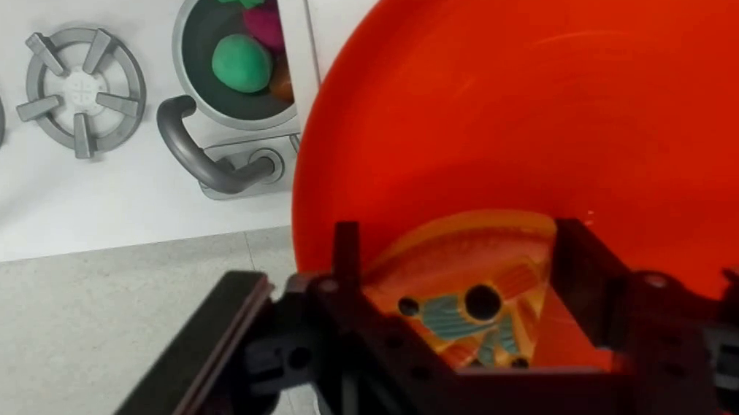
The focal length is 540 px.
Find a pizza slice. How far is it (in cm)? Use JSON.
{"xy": [471, 274], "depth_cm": 16.8}
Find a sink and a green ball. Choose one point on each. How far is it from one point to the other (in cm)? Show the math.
Sink: pixel (198, 40), depth: about 57.4 cm
Green ball: pixel (242, 63), depth: about 57.5 cm
Difference across the image: about 5.2 cm
Depth difference = 57.5 - 57.4 = 0.1 cm
Straight-line distance = sqrt(difference across the image^2 + depth difference^2) = sqrt(5.2^2 + 0.1^2) = 5.2 cm
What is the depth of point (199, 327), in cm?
10.6
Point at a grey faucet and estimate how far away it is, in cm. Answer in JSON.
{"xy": [190, 152], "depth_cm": 41.7}
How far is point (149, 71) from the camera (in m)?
0.573
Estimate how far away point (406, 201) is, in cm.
18.3
